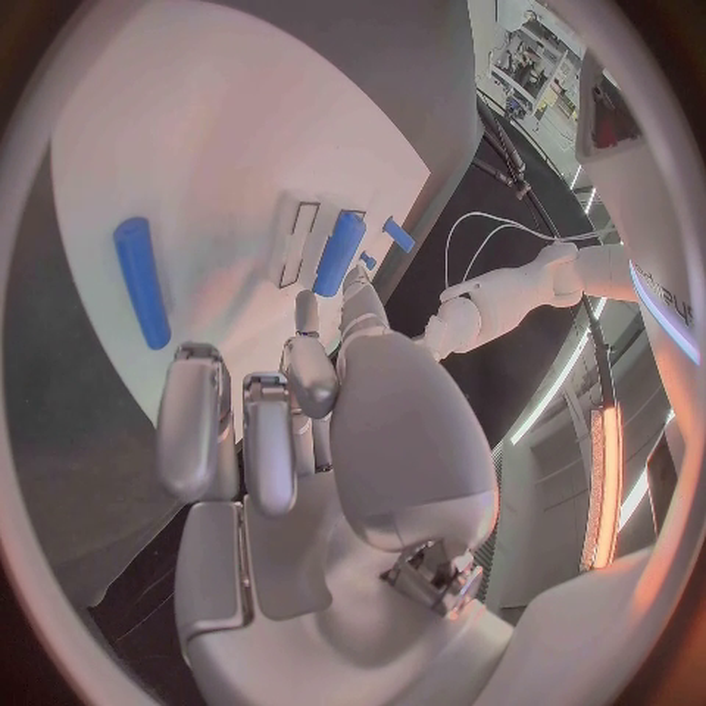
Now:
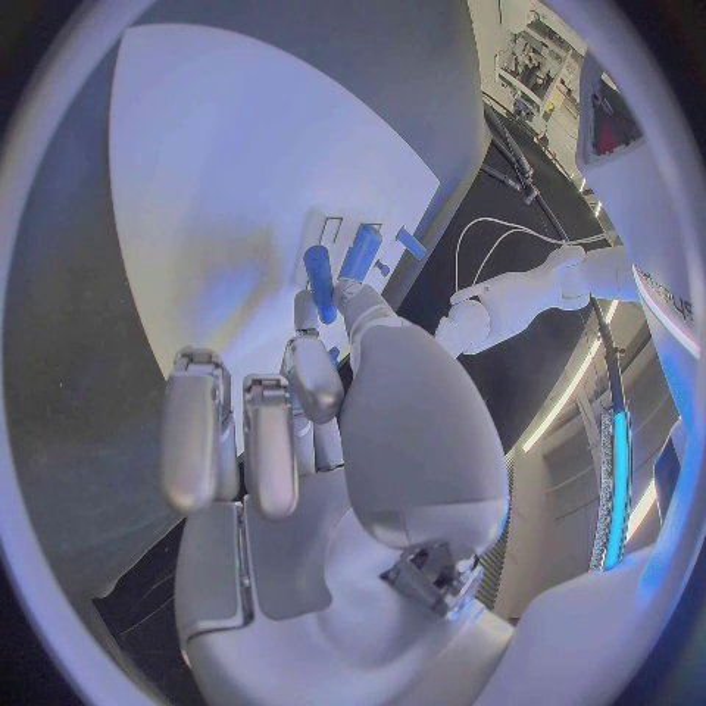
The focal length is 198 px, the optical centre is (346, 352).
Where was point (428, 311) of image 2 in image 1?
[417, 308]
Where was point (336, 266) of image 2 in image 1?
[314, 258]
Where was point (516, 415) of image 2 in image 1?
[505, 409]
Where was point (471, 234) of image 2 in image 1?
[461, 229]
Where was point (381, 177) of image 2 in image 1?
[366, 160]
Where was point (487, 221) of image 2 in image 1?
[478, 215]
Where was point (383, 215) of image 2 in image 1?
[367, 203]
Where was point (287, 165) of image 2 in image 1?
[251, 141]
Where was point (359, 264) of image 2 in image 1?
[341, 255]
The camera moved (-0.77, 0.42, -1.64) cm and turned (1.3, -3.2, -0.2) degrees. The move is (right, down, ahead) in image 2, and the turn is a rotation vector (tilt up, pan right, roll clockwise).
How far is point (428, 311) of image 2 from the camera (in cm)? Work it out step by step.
Match in image 1: (417, 308)
Lens distortion: too large to triangulate
Depth by eye ≈ 73.3 cm
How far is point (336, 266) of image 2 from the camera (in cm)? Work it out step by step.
Match in image 1: (314, 258)
Lens distortion: too large to triangulate
Depth by eye ≈ 16.9 cm
